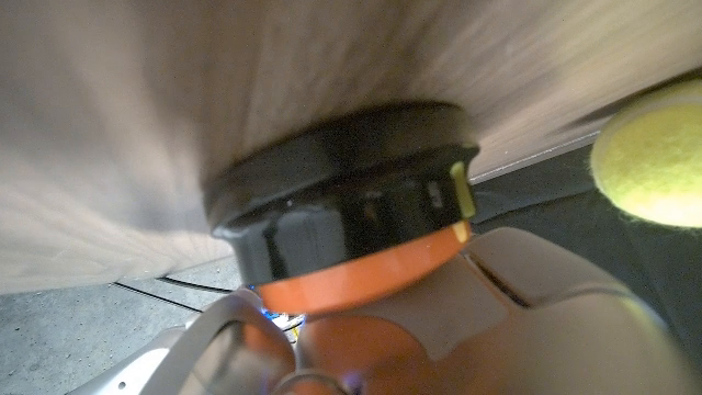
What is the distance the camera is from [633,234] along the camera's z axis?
0.433 metres

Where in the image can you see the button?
(351, 209)

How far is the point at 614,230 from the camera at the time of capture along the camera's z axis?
451 millimetres

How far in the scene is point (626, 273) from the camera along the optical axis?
1.465 feet

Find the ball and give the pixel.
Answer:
(649, 154)

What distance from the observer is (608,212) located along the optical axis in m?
0.455
